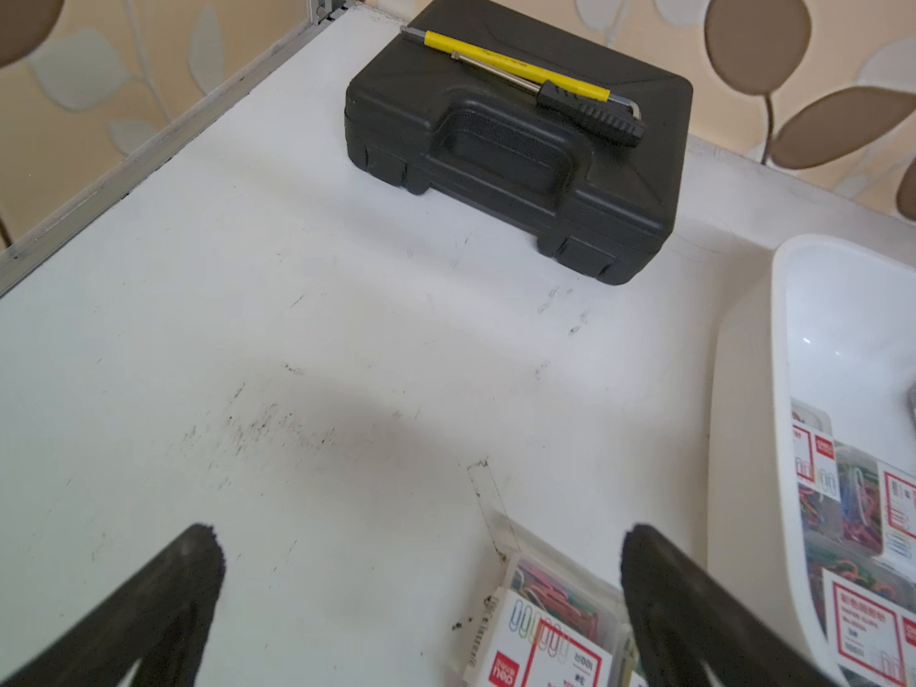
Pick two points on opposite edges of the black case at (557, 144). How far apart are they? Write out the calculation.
Physical size ≈ 22.4 cm
Opposite edges: (365, 66), (678, 194)
Size in pixels = √((678 - 365)² + (194 - 66)²) = 338 px
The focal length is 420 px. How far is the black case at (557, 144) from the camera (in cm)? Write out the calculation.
Distance from the camera = focal length · physical size / size in pixels = 420 · 22.4 / 338 = 27.8 cm
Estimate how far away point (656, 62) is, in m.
0.42
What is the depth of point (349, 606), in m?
0.19
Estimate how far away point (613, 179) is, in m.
0.27
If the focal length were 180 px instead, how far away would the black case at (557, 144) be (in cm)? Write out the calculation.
Distance from the camera = focal length · physical size / size in pixels = 180 · 22.4 / 338 = 11.9 cm
